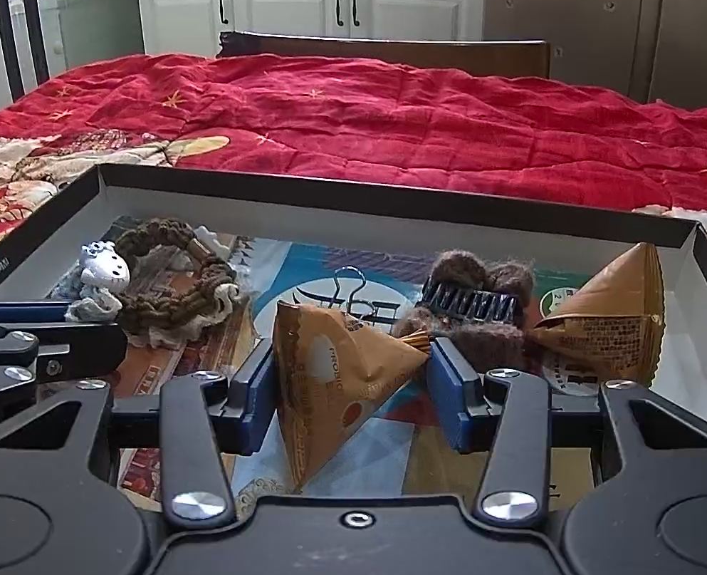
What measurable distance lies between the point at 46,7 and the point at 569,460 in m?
2.100

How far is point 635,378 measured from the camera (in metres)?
0.169

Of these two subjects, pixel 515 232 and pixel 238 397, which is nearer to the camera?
pixel 238 397

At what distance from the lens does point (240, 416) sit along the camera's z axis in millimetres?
98

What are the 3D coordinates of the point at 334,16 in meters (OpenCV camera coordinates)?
(-0.066, -0.903, 1.616)

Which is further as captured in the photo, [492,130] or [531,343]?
[492,130]

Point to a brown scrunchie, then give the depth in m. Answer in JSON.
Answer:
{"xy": [175, 287], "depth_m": 0.217}

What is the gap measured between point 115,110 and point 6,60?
152.8 cm

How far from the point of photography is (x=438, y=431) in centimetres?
17.6

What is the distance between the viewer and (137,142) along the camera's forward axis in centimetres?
38.7

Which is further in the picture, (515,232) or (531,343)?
(515,232)

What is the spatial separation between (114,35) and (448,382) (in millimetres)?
2327

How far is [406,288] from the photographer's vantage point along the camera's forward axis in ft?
0.767

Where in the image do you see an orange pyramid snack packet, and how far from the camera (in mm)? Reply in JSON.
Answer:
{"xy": [339, 387], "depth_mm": 130}

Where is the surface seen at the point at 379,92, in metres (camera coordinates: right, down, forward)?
(0.024, -0.174, 0.452)

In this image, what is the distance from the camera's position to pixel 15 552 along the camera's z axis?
4.4 cm

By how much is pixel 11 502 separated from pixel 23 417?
25 millimetres

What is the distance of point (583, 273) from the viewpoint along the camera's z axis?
23.5 centimetres

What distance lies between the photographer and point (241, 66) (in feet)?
1.708
